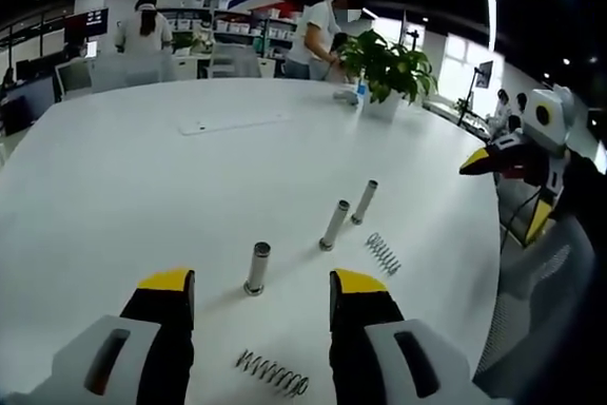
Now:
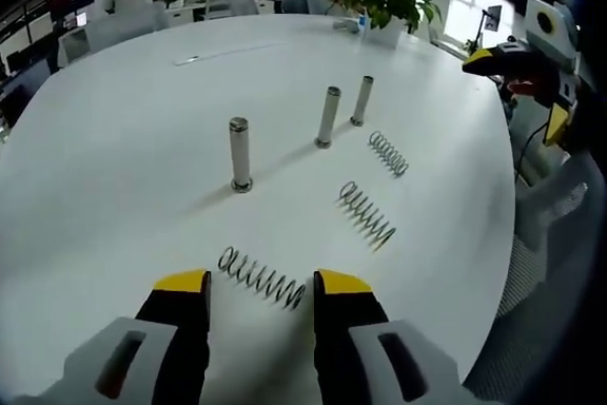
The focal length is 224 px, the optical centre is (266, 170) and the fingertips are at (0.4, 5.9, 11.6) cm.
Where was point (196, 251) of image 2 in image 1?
[214, 349]
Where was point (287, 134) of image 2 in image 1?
[293, 234]
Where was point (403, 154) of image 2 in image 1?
[396, 254]
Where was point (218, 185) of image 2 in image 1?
[231, 285]
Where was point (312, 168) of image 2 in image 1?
[316, 272]
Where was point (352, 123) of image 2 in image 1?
[352, 222]
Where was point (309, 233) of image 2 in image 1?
[313, 335]
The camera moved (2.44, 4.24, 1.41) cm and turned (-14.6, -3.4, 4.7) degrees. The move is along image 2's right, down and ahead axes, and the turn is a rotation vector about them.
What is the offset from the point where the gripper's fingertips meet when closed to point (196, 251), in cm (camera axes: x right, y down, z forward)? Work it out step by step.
Match in image 1: (214, 349)
Lens distortion: too large to triangulate
Depth by eye ≈ 13.5 cm
Right of the camera ≈ -4.6 cm
Down from the camera ≈ 5.3 cm
Offset = (right, down, depth) − fingertips = (-4.6, 5.3, 13.5) − (0.4, 5.9, 11.6) = (-5.0, -0.6, 1.9) cm
Between the fingers? no
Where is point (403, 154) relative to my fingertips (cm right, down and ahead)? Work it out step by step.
Match in image 1: (396, 254)
Lens distortion: too large to triangulate
Depth by eye ≈ 20.8 cm
Right of the camera ≈ 14.7 cm
Down from the camera ≈ -1.7 cm
Offset = (right, down, depth) − fingertips = (14.7, -1.7, 20.8) − (0.4, 5.9, 11.6) = (14.3, -7.6, 9.2) cm
Between the fingers? no
